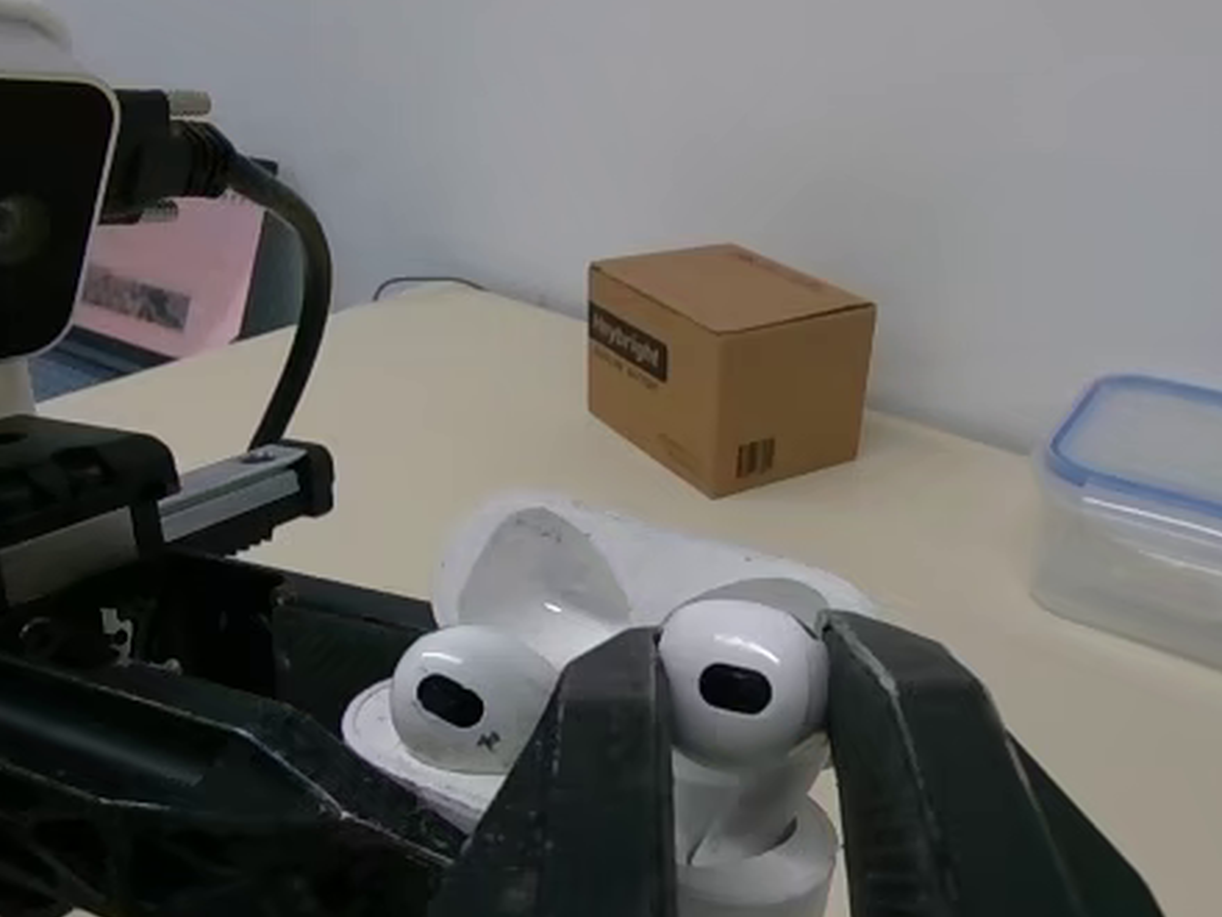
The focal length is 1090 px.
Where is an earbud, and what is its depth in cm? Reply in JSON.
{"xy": [467, 690], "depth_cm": 10.1}
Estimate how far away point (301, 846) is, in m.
0.095
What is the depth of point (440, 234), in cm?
84.6
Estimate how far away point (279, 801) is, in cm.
9.6
